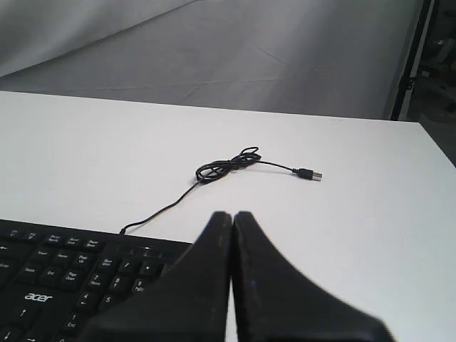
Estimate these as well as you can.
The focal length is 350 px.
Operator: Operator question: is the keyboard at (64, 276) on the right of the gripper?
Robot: No.
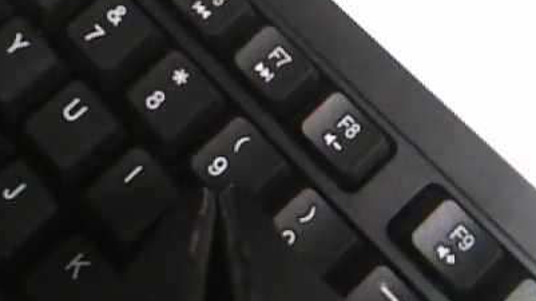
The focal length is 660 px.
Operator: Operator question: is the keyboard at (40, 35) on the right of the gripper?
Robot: No.
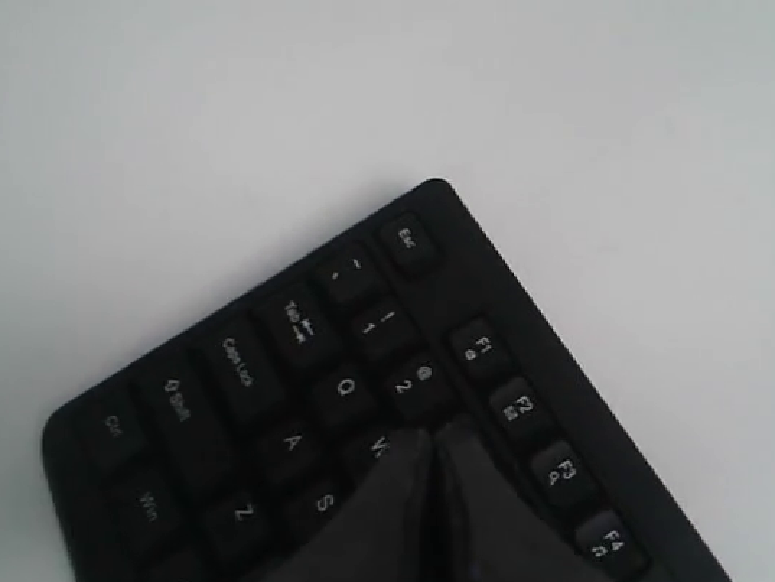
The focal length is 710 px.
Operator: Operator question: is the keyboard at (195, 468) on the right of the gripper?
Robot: No.
